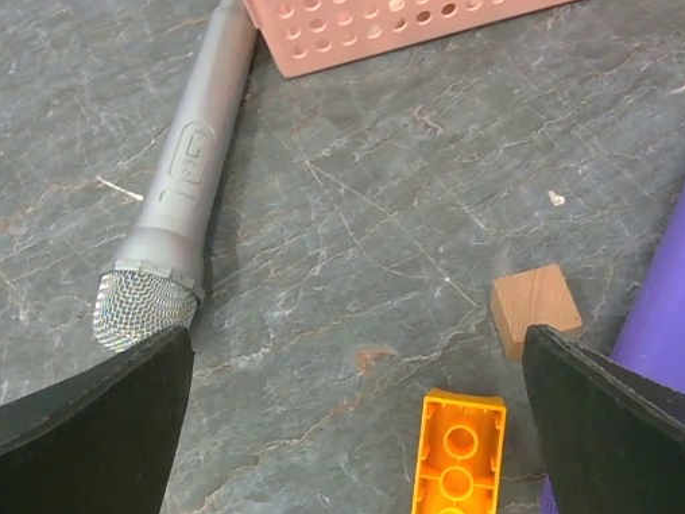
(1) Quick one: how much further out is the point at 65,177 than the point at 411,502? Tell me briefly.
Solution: It's 113mm farther away.
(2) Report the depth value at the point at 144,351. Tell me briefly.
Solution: I'd estimate 122mm.
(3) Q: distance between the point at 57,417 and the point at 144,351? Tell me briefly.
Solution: They're about 35mm apart.
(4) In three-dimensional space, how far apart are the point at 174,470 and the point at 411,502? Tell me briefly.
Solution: Best guess: 110mm.
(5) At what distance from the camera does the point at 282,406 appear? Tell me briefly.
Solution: Depth: 273mm.
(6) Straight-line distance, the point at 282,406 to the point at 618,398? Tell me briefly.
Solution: The distance is about 200mm.
